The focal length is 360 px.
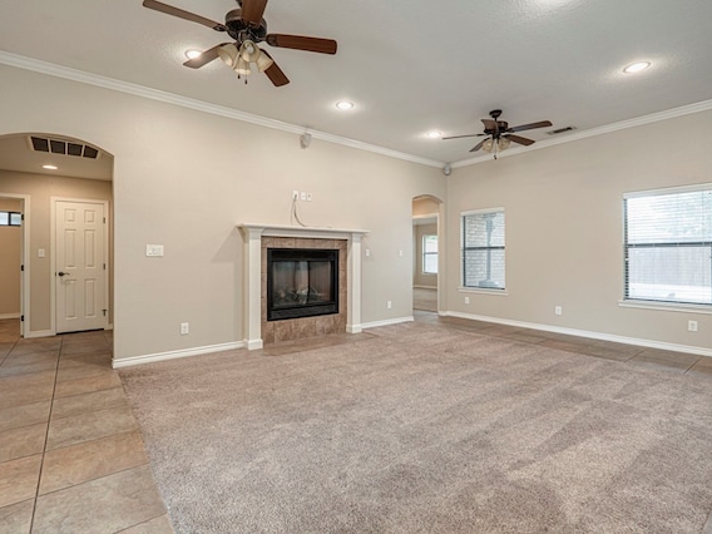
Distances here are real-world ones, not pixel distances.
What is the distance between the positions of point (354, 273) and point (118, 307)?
3140 millimetres

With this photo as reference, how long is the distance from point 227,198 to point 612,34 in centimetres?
414

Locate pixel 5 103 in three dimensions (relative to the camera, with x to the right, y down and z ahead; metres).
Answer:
(-3.18, -1.48, 3.19)

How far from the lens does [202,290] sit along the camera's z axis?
4321 millimetres

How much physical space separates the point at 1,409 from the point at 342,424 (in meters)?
2.64

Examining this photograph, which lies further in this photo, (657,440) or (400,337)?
(400,337)

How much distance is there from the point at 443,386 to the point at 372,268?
3042 mm

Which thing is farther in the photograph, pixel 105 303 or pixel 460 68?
pixel 105 303

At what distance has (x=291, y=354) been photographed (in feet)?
14.3

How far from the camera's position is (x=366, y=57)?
132 inches

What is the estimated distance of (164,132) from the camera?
4060mm

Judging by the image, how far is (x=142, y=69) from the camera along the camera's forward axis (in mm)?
3511

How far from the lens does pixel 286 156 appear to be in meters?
5.08

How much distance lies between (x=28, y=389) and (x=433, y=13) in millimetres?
4633

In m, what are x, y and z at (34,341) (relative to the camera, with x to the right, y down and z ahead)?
(-4.62, 1.07, 5.07)

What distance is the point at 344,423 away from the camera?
2.57 metres

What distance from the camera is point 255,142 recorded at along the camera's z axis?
478 centimetres

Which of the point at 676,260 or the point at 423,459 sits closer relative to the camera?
the point at 423,459

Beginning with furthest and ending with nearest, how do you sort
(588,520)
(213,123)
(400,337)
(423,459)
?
(400,337) → (213,123) → (423,459) → (588,520)

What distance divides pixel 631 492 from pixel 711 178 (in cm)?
440

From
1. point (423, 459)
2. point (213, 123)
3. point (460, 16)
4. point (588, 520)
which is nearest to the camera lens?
point (588, 520)

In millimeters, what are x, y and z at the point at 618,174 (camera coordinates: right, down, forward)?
(3639, -1280, 5168)

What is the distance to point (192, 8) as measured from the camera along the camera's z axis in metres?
2.71
